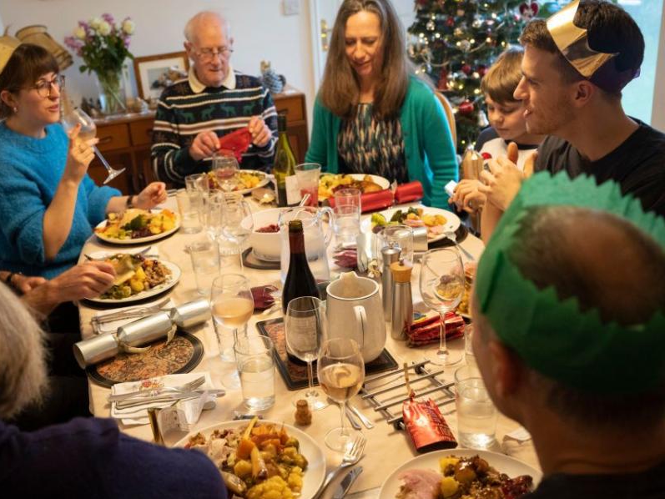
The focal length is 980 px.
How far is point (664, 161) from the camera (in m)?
2.077
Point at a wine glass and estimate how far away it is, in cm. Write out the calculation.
Position in the image: (442, 292)
Opposite edges: (441, 249), (444, 365)
Size in the image = sqrt((444 - 441)^2 + (365 - 249)^2) = 116 px
Actual size: about 22.1 cm
Distance = focal length * actual size / size in the image = 980 * 22.1 / 116 = 186.7 cm
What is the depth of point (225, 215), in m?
2.453
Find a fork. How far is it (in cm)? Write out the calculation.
Position in the image: (160, 390)
Opposite edges: (108, 399), (205, 380)
Size in the image = sqrt((205 - 108)^2 + (399 - 380)^2) = 99 px
Actual size: about 18.5 cm
Distance = focal length * actual size / size in the image = 980 * 18.5 / 99 = 183.1 cm
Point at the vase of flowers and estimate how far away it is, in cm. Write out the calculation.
Position in the image: (104, 56)
Opposite edges: (97, 17), (115, 113)
Size in the image = sqrt((115 - 97)^2 + (113 - 17)^2) = 98 px
Actual size: about 43.1 cm
Distance = focal length * actual size / size in the image = 980 * 43.1 / 98 = 431.0 cm
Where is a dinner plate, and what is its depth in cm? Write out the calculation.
Position in the image: (146, 292)
Opposite edges: (87, 299), (180, 278)
Size in the image = sqrt((180 - 87)^2 + (299 - 278)^2) = 95 px
Actual size: about 22.5 cm
Distance = focal length * actual size / size in the image = 980 * 22.5 / 95 = 232.1 cm
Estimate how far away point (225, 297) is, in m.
1.944
